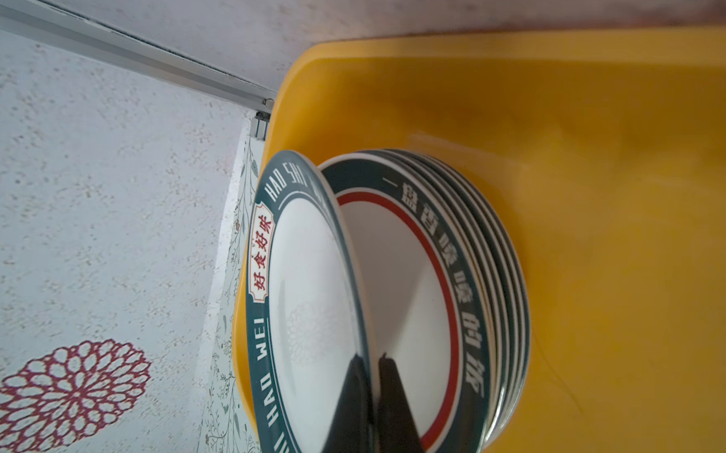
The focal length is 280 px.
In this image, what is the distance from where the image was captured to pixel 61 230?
0.366 metres

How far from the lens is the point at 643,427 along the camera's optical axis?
110mm

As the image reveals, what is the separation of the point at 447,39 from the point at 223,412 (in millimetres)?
554

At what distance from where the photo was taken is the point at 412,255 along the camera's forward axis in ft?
0.454

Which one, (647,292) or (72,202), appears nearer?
(647,292)

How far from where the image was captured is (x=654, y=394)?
0.107 metres

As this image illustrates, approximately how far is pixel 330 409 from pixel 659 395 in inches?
5.88

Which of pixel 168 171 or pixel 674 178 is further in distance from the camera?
pixel 168 171

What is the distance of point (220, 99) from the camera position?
412 millimetres

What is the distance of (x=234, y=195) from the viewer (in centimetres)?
47.7

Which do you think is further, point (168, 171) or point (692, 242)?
point (168, 171)

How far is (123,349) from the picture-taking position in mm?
461

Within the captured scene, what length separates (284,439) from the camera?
0.618 feet

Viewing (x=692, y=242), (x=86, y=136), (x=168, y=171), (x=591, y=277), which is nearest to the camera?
(x=692, y=242)

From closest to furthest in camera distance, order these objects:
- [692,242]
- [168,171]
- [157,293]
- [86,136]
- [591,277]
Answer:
[692,242], [591,277], [86,136], [168,171], [157,293]

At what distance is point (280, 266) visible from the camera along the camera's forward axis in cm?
20.1

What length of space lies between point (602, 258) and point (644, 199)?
1.06 inches

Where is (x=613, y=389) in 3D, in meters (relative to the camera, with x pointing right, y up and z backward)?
(0.107, -0.065, -0.116)

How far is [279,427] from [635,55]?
0.245 m

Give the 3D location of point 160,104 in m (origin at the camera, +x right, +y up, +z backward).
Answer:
(-0.273, 0.156, -0.382)

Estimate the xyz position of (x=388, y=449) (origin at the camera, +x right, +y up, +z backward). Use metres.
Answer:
(0.006, -0.045, -0.061)

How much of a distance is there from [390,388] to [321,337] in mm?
101

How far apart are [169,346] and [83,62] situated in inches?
16.33
